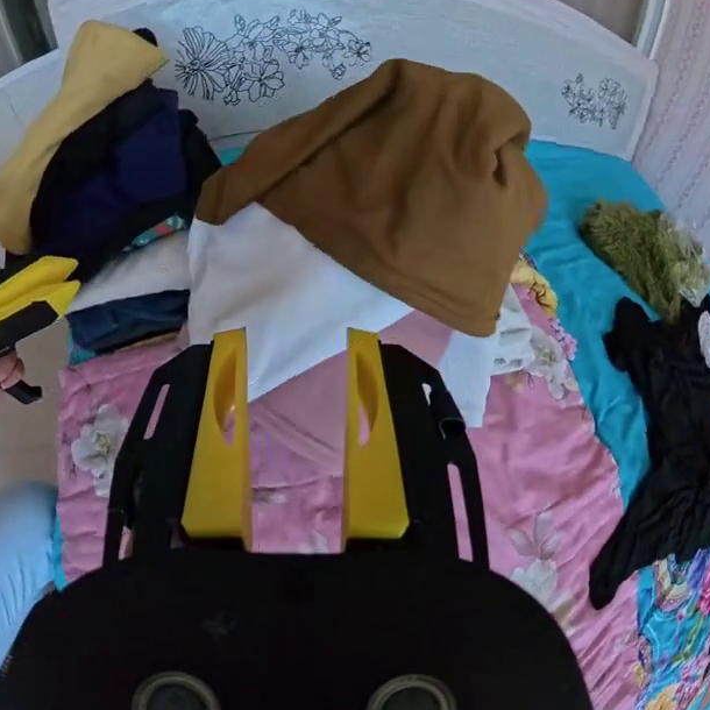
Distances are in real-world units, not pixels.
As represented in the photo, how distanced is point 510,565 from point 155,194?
0.61 m

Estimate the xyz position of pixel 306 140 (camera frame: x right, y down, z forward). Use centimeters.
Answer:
(-2.9, -15.0, 19.7)

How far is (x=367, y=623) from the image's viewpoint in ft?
0.14

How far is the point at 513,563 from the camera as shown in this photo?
1.191 feet

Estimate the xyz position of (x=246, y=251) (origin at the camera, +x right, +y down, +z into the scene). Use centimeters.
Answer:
(-7.8, -7.5, 22.1)

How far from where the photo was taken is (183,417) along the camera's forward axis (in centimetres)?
7.7

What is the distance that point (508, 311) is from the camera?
1.221 ft

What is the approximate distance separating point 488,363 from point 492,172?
0.745 feet

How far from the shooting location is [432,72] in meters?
0.17

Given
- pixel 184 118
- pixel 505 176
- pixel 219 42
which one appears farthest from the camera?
pixel 219 42

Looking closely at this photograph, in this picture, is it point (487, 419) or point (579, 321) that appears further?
point (579, 321)

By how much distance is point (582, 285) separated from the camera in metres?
0.62

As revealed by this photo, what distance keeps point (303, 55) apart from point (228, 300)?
2.204 ft

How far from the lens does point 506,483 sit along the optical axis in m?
0.41

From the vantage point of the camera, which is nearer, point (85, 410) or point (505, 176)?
point (505, 176)

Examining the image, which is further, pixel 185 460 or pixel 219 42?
pixel 219 42

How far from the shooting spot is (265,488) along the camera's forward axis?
362 mm

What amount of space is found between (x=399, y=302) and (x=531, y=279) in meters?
0.50

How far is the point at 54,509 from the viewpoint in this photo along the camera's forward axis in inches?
11.52

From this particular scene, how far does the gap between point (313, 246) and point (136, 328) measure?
0.34m

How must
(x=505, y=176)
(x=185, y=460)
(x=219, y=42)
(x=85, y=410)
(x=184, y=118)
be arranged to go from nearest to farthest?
(x=185, y=460)
(x=505, y=176)
(x=184, y=118)
(x=85, y=410)
(x=219, y=42)

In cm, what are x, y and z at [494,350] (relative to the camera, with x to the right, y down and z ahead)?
(16.0, -0.3, 36.0)

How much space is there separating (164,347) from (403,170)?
386 millimetres
